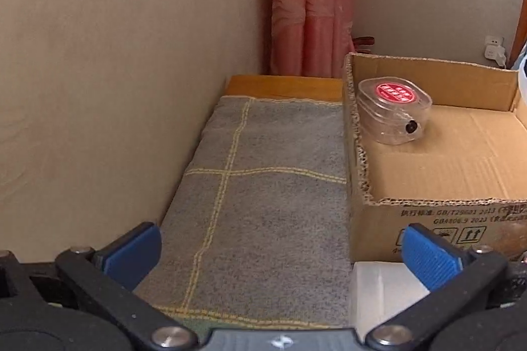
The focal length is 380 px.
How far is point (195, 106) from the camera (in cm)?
40.8
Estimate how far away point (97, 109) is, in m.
0.215
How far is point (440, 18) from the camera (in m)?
1.354
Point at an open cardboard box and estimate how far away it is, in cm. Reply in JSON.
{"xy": [487, 217], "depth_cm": 23.5}
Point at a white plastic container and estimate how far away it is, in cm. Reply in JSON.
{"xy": [381, 294], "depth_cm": 21.8}
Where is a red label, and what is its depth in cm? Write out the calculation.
Position in the image: (396, 92)
Edge pixels: (375, 90), (416, 96)
Span in the image = √((416 − 375)² + (96 − 90)²) = 41 px
True span ≈ 4.6 cm
Depth = focal length × true span ÷ span in the image = 380 × 4.6 ÷ 41 = 42.6 cm
